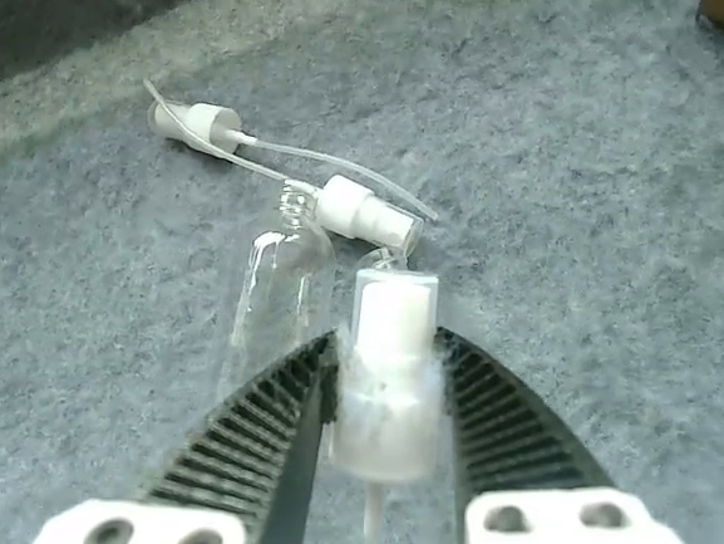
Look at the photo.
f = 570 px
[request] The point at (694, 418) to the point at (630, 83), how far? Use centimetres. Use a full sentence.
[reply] The segment joining the point at (694, 418) and the point at (630, 83) has a length of 13.9 centimetres.
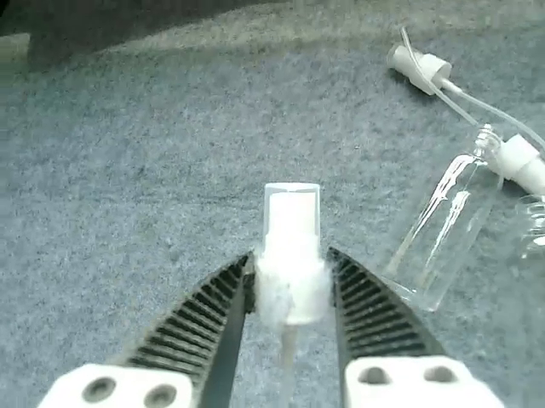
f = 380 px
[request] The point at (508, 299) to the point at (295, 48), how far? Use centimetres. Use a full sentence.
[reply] The segment joining the point at (508, 299) and the point at (295, 48) has a length of 23.6 centimetres.
